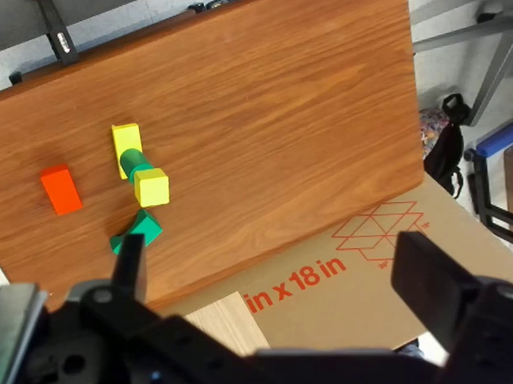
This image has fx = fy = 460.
**Tell me how wide the yellow cube at x=151, y=182 is. In m, please. Digits only.**
0.036

**Camera distance of the yellow cube at x=151, y=182, in m? Digits only.**
0.468

